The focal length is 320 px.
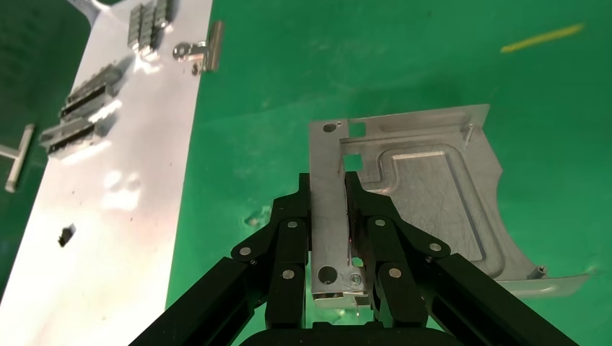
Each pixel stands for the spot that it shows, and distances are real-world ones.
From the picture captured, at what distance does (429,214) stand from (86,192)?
0.59 metres

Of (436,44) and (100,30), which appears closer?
(436,44)

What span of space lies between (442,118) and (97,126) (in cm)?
61.8

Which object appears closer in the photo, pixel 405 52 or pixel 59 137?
pixel 405 52

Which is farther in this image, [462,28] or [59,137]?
[59,137]

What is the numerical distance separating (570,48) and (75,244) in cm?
67.9

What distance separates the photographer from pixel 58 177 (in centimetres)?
59.9

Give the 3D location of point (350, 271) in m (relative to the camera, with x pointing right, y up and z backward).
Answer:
(0.018, -0.039, -0.130)

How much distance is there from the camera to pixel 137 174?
1.699ft

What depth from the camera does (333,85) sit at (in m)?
0.30

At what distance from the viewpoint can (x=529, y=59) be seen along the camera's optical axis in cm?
24.0

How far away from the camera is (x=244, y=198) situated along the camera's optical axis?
0.29 metres

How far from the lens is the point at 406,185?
183mm

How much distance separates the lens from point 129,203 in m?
0.50

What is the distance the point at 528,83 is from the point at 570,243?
0.12 metres

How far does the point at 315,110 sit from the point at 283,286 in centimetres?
22.5

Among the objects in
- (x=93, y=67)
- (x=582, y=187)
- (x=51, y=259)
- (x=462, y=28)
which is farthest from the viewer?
(x=93, y=67)

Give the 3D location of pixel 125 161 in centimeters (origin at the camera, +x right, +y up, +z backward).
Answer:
(-31.3, 2.6, -54.0)

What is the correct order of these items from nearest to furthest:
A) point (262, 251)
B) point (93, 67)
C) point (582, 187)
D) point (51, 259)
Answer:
point (262, 251) → point (582, 187) → point (51, 259) → point (93, 67)

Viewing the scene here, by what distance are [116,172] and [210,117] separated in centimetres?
30.2

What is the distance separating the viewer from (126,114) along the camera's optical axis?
58.9cm

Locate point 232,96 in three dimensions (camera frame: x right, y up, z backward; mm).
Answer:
(-82, 87, -342)

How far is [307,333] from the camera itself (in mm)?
72
